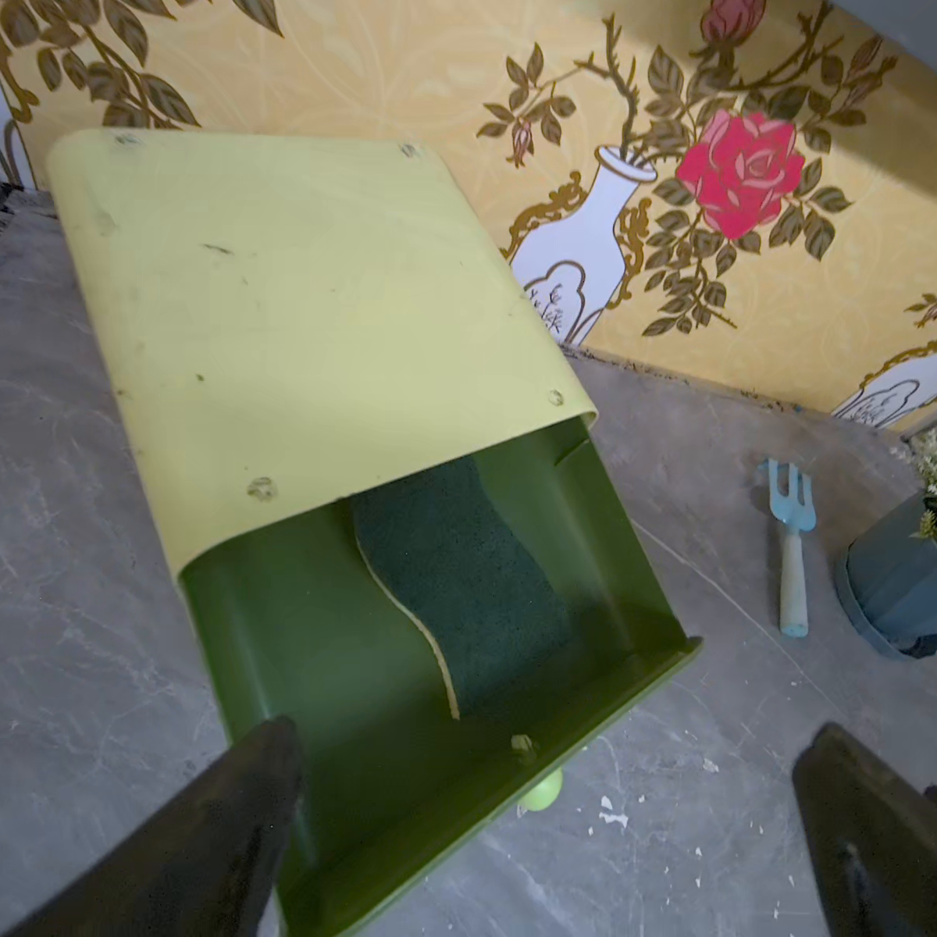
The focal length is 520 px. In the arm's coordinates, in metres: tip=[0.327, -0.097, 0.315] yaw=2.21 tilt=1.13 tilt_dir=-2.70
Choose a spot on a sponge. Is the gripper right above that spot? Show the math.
Sponge: pixel (457, 585)
Going straight down, the gripper lands at: (348, 826)
Error right in the image ≈ 0.014 m
Error up in the image ≈ 0.083 m
Image right, in the arm's axes = (cos(yaw), sin(yaw)) = (cos(2.21), sin(2.21)) = (-0.597, 0.803)
Image up, in the arm's axes = (-sin(yaw), cos(yaw)) = (-0.803, -0.597)
Move = error right · image right + error up · image up = 0.014 · (-0.597, 0.803) + 0.083 · (-0.803, -0.597) = (-0.075, -0.038) m
Goal = tip + move = (0.327, -0.097) + (-0.075, -0.038) = (0.252, -0.135) m
Length of the move = √((-0.075)² + (-0.038)²) = 0.084 m
Lined up (within 0.02 m)? 0.084 ≥ 0.02, so no
